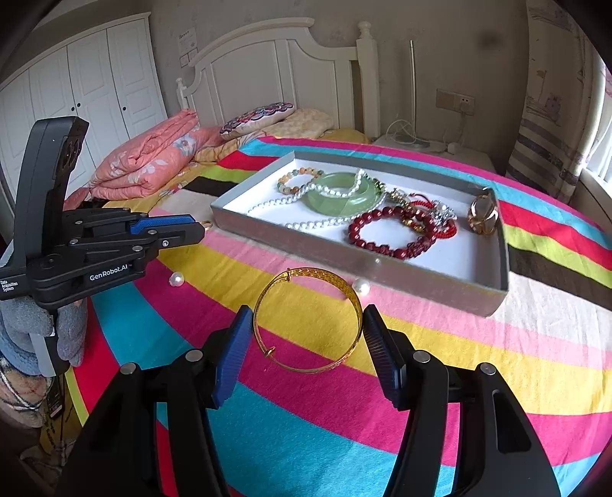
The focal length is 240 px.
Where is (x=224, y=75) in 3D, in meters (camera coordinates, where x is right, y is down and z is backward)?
(-0.537, -1.134, -1.122)

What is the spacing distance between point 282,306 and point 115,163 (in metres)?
1.215

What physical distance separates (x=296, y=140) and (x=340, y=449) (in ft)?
1.762

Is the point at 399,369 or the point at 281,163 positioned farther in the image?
the point at 281,163

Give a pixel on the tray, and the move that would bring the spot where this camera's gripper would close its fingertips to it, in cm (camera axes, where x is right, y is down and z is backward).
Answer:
(493, 245), offset (17.5, -4.4, -4.3)

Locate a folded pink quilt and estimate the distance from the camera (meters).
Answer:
(149, 161), 0.826 meters

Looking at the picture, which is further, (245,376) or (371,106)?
(371,106)

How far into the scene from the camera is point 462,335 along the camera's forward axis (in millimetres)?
134

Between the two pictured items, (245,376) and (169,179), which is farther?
(169,179)

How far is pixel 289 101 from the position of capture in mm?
1075

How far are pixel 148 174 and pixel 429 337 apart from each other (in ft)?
3.628

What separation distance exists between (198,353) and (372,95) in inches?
44.14

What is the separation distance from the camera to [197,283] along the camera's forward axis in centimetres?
20.5

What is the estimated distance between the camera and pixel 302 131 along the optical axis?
897mm

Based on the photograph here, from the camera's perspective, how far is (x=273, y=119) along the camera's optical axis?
2.965 feet

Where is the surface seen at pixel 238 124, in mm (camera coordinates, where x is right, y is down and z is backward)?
(-304, -563, -887)

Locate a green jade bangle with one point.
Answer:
[345, 207]

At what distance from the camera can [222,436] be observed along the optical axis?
4.16 inches

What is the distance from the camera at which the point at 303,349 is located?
0.148 meters

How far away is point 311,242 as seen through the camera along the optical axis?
0.619 feet

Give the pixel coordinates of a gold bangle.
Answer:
[308, 319]
